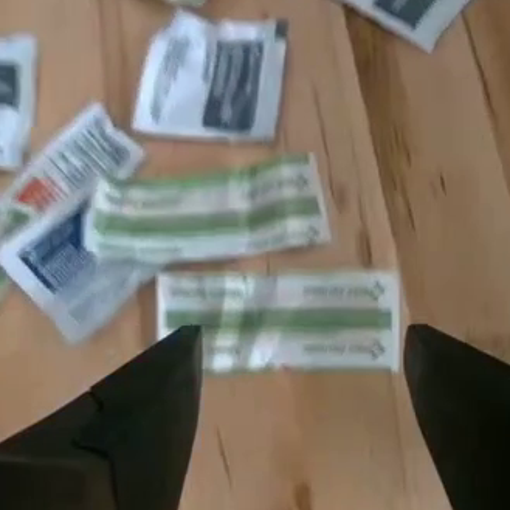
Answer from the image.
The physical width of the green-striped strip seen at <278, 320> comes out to 3 cm.
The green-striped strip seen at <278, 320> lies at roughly 17 cm from the camera.
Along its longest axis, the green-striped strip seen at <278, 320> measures 8 cm.
